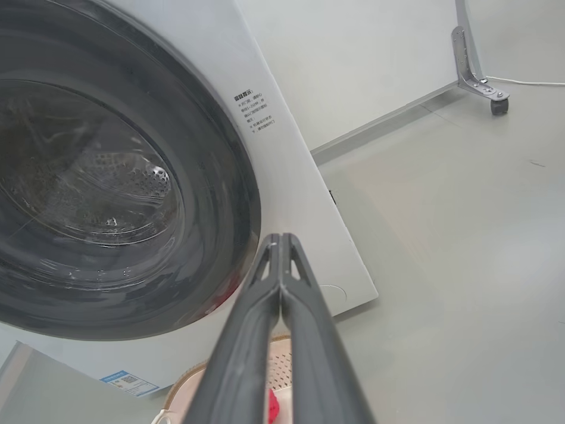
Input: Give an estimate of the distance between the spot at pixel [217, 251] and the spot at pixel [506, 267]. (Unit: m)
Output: 0.521
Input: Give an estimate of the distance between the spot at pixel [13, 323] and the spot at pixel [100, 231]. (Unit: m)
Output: 0.204
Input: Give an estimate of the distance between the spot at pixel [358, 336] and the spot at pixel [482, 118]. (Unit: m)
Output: 0.783
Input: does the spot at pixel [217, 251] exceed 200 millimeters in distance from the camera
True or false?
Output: True
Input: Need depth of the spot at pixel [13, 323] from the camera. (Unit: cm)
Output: 44.9
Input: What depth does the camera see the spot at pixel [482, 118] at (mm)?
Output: 896
